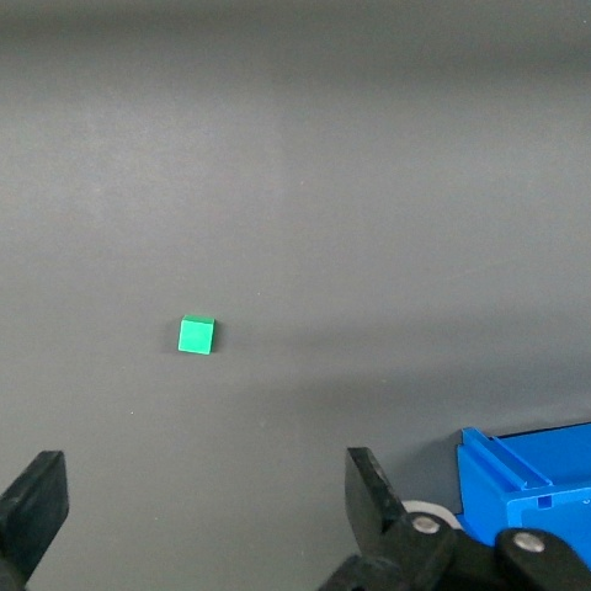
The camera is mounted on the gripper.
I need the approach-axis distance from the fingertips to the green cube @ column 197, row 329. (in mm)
397

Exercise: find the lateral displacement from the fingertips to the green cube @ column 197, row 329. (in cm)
left: 3.7

